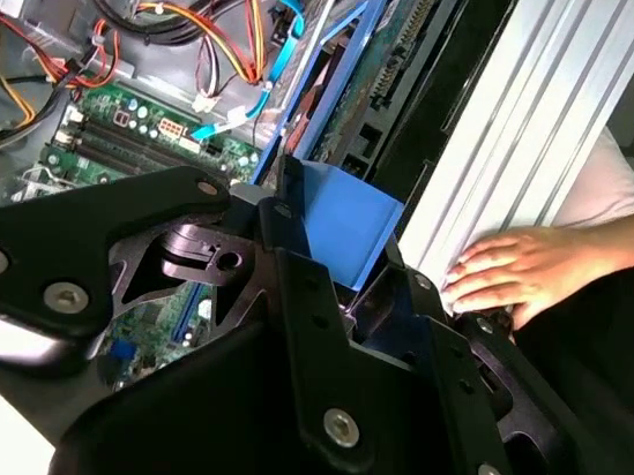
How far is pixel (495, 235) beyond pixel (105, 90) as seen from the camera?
Approximately 15 cm.
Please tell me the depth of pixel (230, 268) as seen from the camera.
I'd estimate 12 cm.
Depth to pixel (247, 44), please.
That's 39 cm.
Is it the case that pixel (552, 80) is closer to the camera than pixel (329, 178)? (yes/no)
No
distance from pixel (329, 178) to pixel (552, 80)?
About 48 cm, straight-line.
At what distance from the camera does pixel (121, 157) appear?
Estimated at 39 cm.
